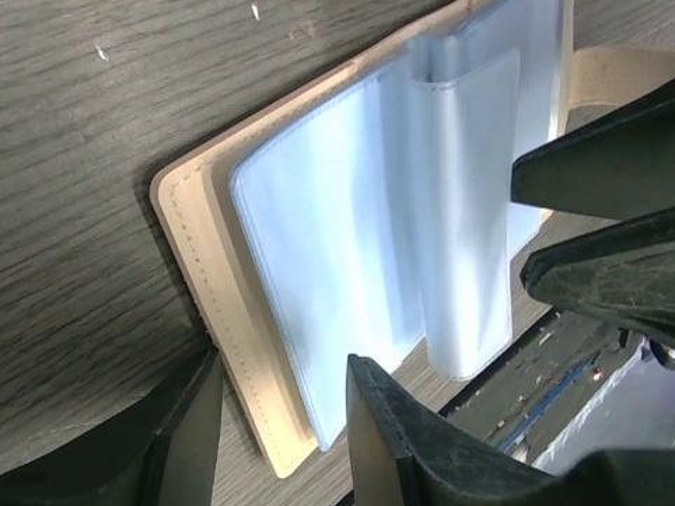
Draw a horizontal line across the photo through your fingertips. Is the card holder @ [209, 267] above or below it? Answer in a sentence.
In the photo, the card holder @ [209, 267] is above the fingertips.
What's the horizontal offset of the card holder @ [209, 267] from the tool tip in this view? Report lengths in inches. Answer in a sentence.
I'd say 0.6in left.
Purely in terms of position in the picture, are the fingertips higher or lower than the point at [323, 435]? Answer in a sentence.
In the picture, the fingertips appear higher than the point at [323, 435].
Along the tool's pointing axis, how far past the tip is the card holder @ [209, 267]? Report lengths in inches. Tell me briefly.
Approximately 0.3in.
